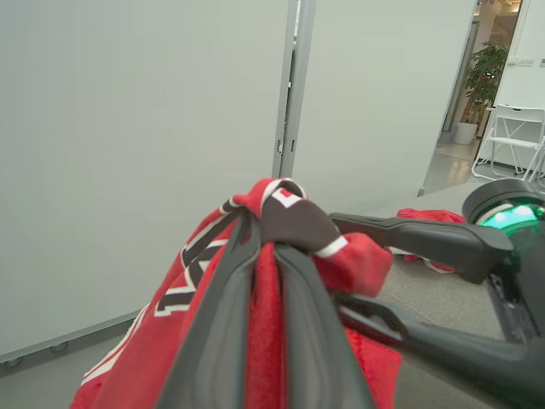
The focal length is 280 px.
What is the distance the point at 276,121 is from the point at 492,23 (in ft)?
17.298

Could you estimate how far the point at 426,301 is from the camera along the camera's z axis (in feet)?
1.484

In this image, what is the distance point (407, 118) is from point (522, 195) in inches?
45.98

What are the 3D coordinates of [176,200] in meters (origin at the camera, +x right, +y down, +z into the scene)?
(-0.227, -0.011, 0.648)

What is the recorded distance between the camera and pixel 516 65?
10.514 ft

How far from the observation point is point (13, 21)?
36.1 centimetres

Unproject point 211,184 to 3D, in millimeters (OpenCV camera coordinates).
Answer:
(-153, -52, 694)

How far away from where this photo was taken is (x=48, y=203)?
1.590 feet

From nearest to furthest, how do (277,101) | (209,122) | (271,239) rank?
1. (271,239)
2. (209,122)
3. (277,101)

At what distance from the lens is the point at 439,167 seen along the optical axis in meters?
3.555

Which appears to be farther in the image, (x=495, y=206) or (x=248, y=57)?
(x=248, y=57)

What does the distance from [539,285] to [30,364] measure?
87.5 cm

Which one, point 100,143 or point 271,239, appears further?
point 100,143

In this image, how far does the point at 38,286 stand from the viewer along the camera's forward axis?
0.524 meters

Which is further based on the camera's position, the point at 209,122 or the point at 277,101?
the point at 277,101

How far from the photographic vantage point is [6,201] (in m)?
0.442

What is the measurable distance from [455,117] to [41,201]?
18.136ft

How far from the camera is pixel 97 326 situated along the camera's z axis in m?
0.638

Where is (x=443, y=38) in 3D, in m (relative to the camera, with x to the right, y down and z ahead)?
(0.711, -0.687, 1.135)

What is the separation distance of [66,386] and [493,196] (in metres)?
0.798

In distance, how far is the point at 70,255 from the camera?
0.542 metres

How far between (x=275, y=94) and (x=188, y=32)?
26.3 cm

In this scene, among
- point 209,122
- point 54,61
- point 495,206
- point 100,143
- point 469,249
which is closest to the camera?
point 469,249
